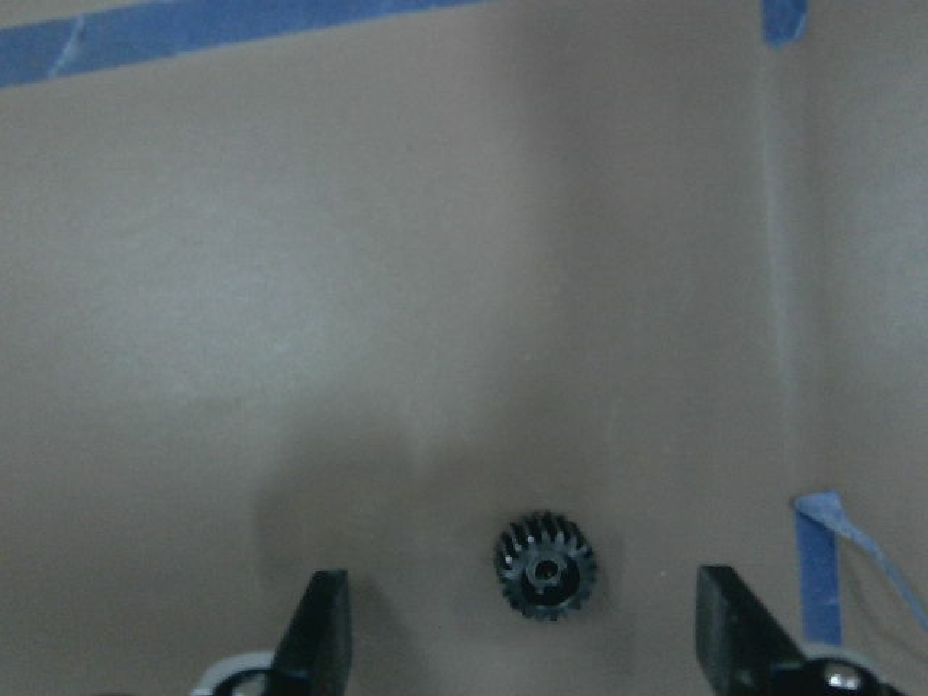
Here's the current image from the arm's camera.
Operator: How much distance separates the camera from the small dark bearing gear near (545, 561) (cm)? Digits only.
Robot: 15.4
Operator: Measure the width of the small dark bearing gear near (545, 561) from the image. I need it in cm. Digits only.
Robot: 2.2
